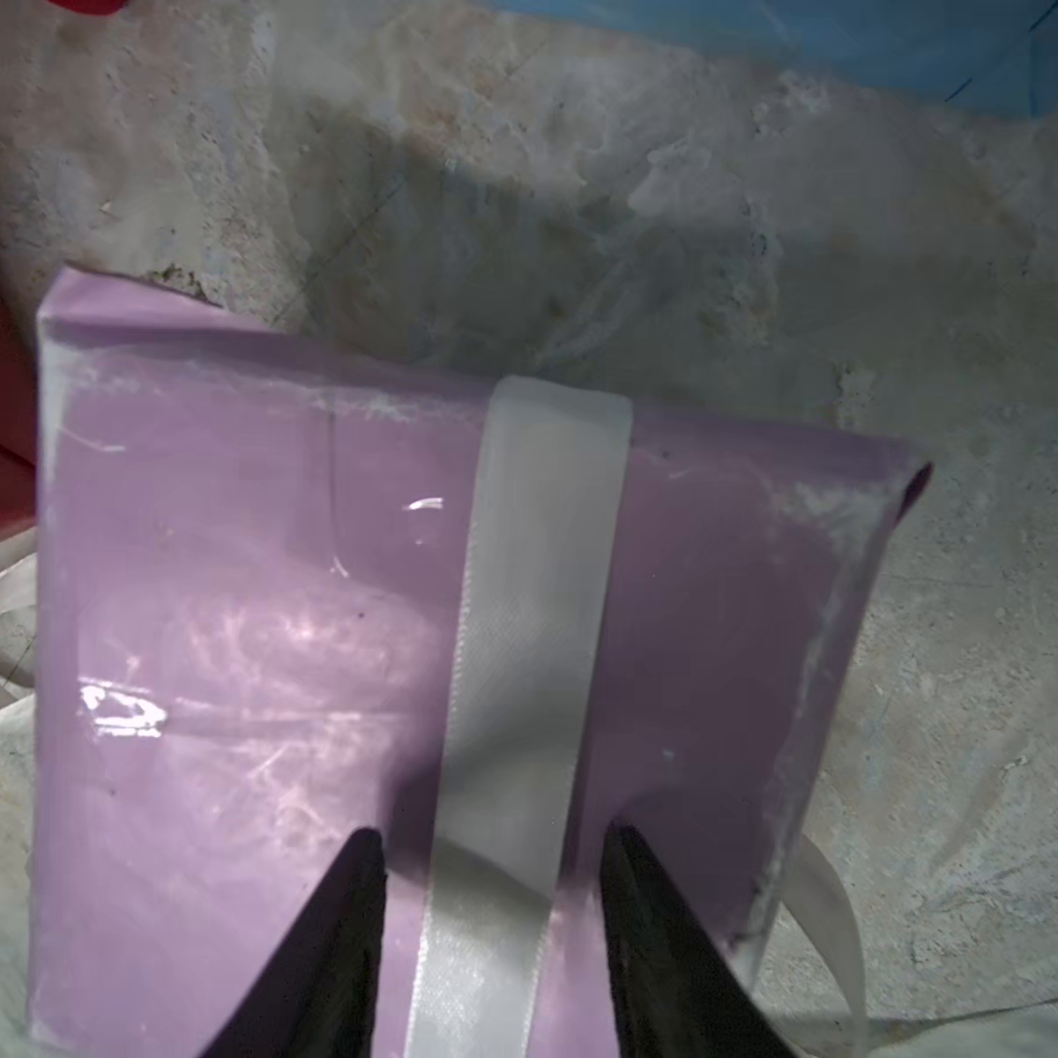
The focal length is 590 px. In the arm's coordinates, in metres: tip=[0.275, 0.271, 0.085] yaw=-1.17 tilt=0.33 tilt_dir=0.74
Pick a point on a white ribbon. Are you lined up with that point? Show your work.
White ribbon: pixel (541, 566)
Going straight down, the gripper lands at: (484, 857)
Error right in the image ≈ 0.009 m
Error up in the image ≈ 0.045 m
Image right, in the arm's axes = (cos(yaw), sin(yaw)) = (cos(-1.17), sin(-1.17)) = (0.390, -0.921)
Image up, in the arm's axes = (-sin(yaw), cos(yaw)) = (0.921, 0.390)
Move = error right × image right + error up × image up = 0.009 × (0.390, -0.921) + 0.045 × (0.921, 0.390) = (0.045, 0.009) m
New position = tip + move = (0.275, 0.271) + (0.045, 0.009) = (0.320, 0.280) m
Distance to move = √(0.045² + 0.009²) = 0.046 m
Lined up (within 0.02 m)? 0.046 ≥ 0.02, so no
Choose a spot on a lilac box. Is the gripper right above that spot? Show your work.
Lilac box: pixel (215, 597)
Going straight down, the gripper lands at: (484, 857)
Error right in the image ≈ -0.044 m
Error up in the image ≈ 0.038 m
Image right, in the arm's axes = (cos(yaw), sin(yaw)) = (cos(-1.17), sin(-1.17)) = (0.390, -0.921)
Image up, in the arm's axes = (-sin(yaw), cos(yaw)) = (0.921, 0.390)
Move = error right × image right + error up × image up = -0.044 × (0.390, -0.921) + 0.038 × (0.921, 0.390) = (0.018, 0.055) m
New position = tip + move = (0.275, 0.271) + (0.018, 0.055) = (0.293, 0.326) m
Distance to move = √(0.018² + 0.055²) = 0.058 m
Lined up (within 0.02 m)? 0.058 ≥ 0.02, so no
